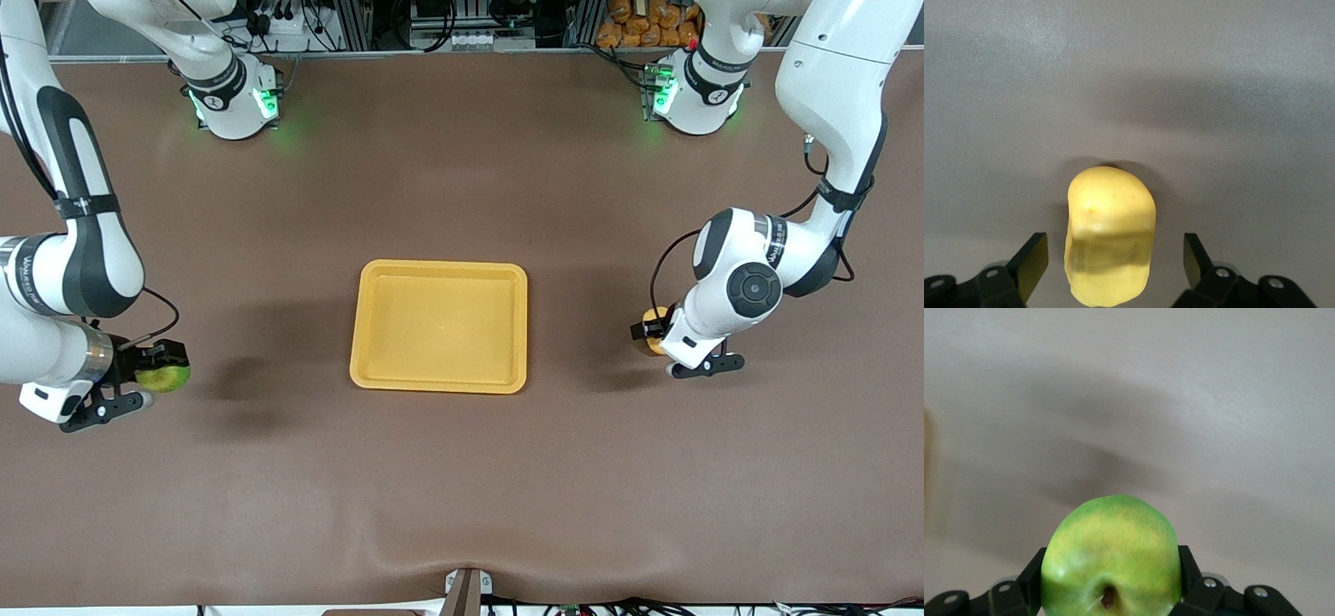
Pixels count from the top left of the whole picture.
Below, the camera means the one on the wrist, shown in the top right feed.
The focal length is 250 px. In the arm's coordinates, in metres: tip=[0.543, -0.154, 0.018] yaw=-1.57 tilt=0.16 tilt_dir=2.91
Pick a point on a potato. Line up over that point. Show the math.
Potato: pixel (1109, 234)
Going straight down, the gripper lands at: (1115, 250)
Offset right in the image ≈ 0.000 m
Offset up in the image ≈ 0.027 m
Image right, in the arm's axes = (cos(yaw), sin(yaw)) = (cos(-1.57), sin(-1.57)) = (0.001, -1.000)
Image up, in the arm's axes = (-sin(yaw), cos(yaw)) = (1.000, 0.001)
Move = offset right · image right + offset up · image up = 0.000 · (0.001, -1.000) + 0.027 · (1.000, 0.001) = (0.027, 0.000) m
Goal = tip + move = (0.543, -0.154) + (0.027, 0.000) = (0.570, -0.154) m
Length of the move = √(0.027² + 0.000²) = 0.027 m
Already lined up (within 0.02 m)? 0.027 ≥ 0.02, so no
